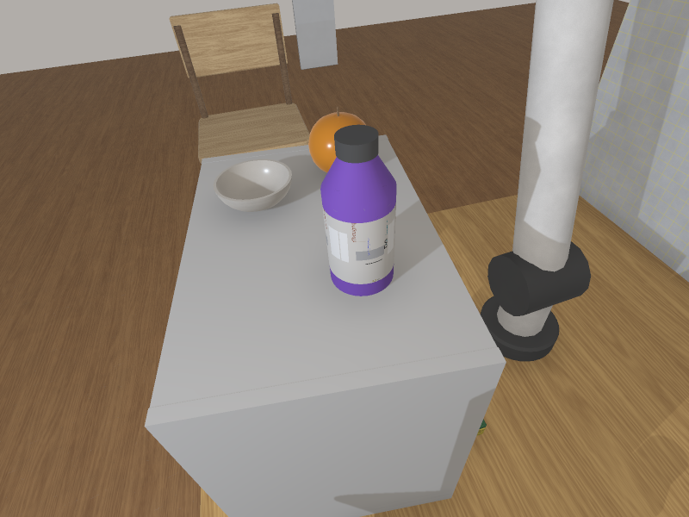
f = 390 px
Measure how much further back the bowl at pixel x=253, y=184 is relative to the bottle at pixel x=359, y=214. Measure in centimeters. Leave out the unit. -> 18.7
Measure how much further back the spot at pixel x=269, y=146 is relative to the spot at pixel x=168, y=412. Measure in centimeters. Leave out the unit. -> 125.0
Measure how much further back the spot at pixel x=57, y=398 is relative to the spot at pixel x=498, y=298. Measure in centimeters. Leave out the unit. -> 70.1
Measure how much further back the spot at pixel x=94, y=470 is relative to the spot at pixel x=282, y=152. Measure in centimeters. Leave out the unit. -> 59.5
How far off is the spot at pixel x=424, y=476 from whoever took this picture (centimeters)? Leave out the unit. -> 42.1
